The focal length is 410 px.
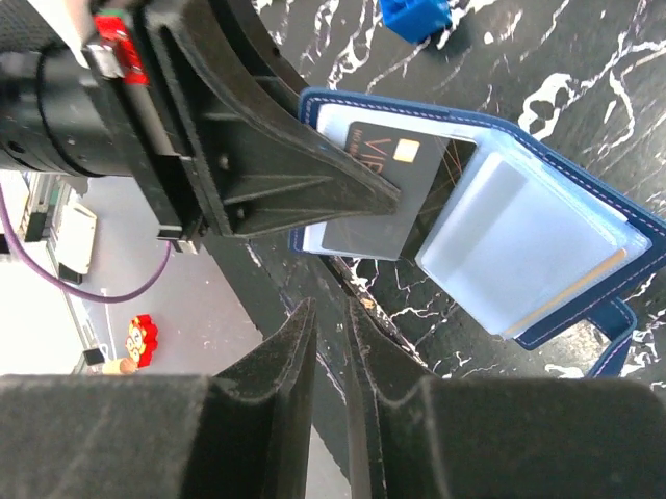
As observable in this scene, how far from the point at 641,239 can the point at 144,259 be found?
23.41 inches

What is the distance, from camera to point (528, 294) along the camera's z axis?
18.5cm

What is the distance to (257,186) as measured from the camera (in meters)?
0.171

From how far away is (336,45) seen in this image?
34.8 centimetres

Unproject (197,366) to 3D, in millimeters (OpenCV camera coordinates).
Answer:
(-173, 143, 516)

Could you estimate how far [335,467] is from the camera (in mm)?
371

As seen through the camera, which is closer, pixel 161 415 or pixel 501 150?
pixel 161 415

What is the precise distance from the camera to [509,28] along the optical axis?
0.259m

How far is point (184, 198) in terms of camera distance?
0.550 feet

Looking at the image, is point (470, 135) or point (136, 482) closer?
point (136, 482)

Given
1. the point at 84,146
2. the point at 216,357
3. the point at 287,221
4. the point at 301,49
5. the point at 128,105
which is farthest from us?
the point at 216,357

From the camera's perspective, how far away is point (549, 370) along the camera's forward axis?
0.829 ft

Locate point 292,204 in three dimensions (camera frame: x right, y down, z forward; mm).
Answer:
(-18, -22, 186)

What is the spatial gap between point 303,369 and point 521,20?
268 mm

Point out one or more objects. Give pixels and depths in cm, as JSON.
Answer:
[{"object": "blue toy block", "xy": [416, 17], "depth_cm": 26.6}, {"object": "dark grey credit card", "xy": [401, 191], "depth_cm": 18.7}]

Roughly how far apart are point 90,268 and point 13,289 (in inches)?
20.19

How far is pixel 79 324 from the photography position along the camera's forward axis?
0.788 metres

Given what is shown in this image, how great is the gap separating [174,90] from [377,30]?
247mm
